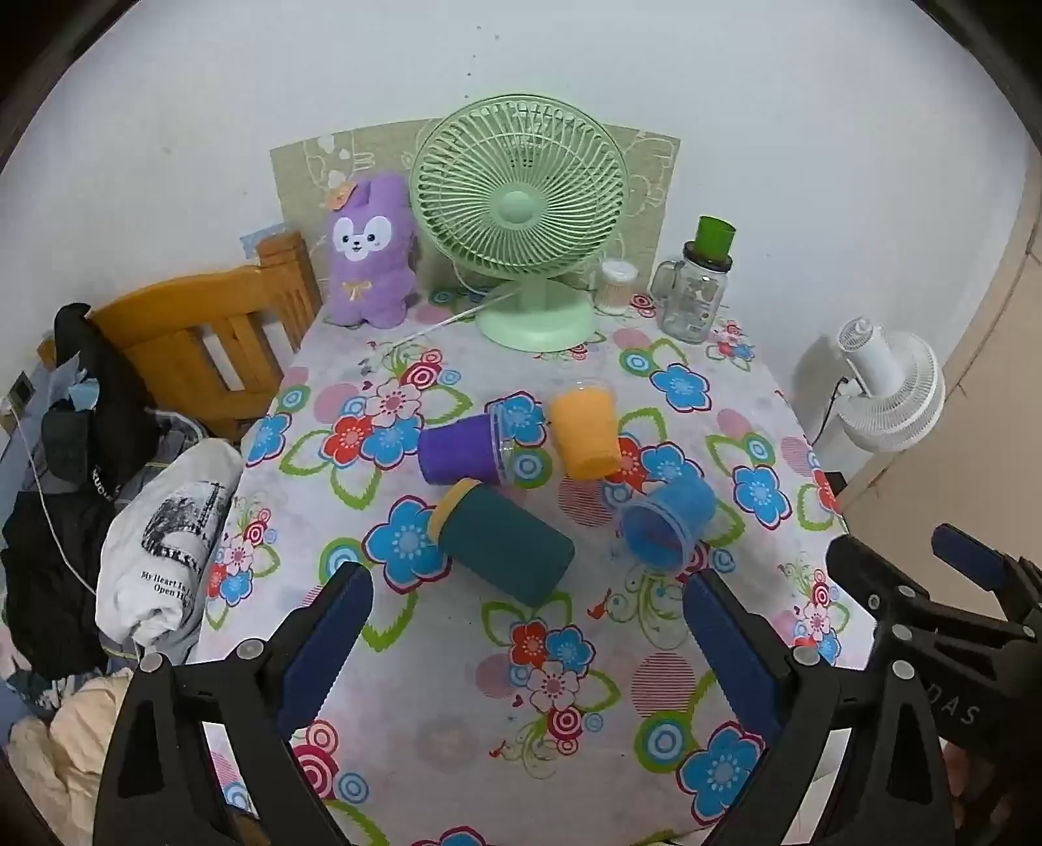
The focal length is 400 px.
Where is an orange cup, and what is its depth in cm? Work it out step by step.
Pixel: (584, 427)
Edge pixels: (576, 382), (592, 479)
Size in pixels = sqrt((592 - 576)**2 + (479 - 382)**2) = 98 px
True size ~ 9.5 cm
Distance = focal length * true size / size in pixels = 400 * 9.5 / 98 = 38.8 cm
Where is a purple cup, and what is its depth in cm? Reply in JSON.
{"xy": [472, 448], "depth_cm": 34.1}
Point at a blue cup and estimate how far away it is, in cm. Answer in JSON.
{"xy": [671, 506], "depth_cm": 30.2}
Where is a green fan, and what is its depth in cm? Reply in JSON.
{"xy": [519, 180], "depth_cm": 30.1}
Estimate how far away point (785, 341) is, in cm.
71.6
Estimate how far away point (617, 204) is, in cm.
33.7
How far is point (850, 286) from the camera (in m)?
0.586
